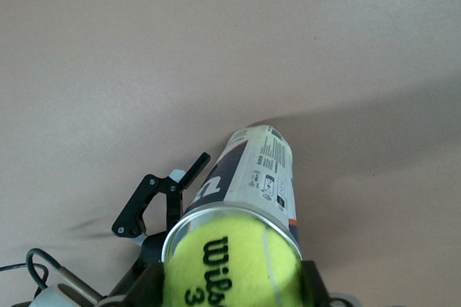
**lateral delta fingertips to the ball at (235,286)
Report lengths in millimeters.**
right: 3 millimetres

